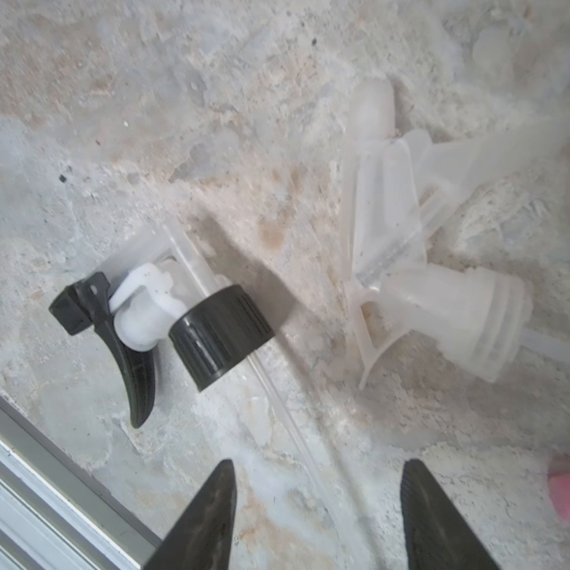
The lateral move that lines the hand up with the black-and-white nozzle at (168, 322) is 5.5 centimeters to the left.
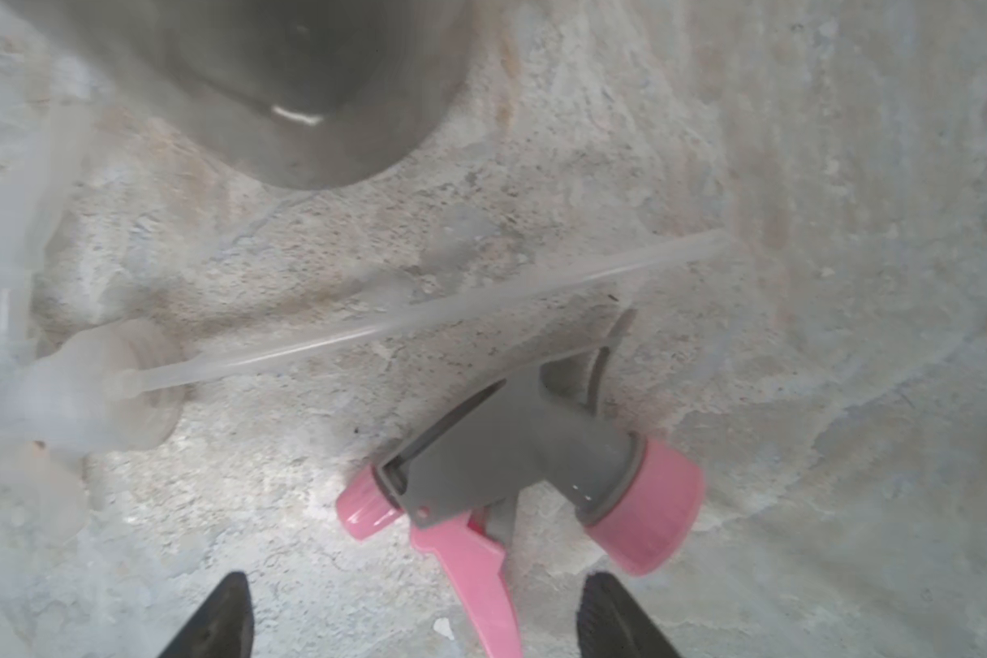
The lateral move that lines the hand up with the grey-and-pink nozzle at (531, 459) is 2.9 centimeters to the right.
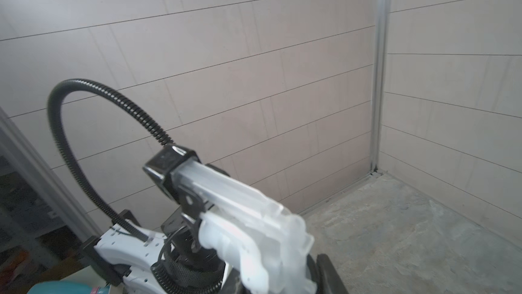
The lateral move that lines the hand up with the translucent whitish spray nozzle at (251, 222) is 1.4 centimeters to the left.
